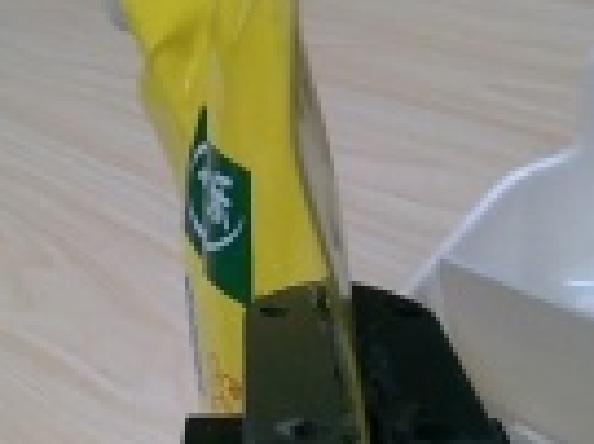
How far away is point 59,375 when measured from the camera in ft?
1.175

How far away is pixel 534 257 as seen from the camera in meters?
0.301

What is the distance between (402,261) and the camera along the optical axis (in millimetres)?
350

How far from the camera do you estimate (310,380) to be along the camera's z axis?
0.083 meters

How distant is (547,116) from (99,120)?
0.215 m

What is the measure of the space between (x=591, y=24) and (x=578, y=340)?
212 millimetres

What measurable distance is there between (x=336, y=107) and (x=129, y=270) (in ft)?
0.384

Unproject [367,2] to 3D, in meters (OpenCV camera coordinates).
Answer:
(0.033, -0.107, 0.478)

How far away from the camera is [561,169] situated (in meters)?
0.290

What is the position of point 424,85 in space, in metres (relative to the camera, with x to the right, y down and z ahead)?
(0.054, -0.058, 0.419)

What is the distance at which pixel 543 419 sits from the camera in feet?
0.913

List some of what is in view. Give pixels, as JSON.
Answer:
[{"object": "pouch", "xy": [239, 94]}]

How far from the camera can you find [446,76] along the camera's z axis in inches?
16.56

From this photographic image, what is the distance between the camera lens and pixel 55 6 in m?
0.573

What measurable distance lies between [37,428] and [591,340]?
0.201 metres
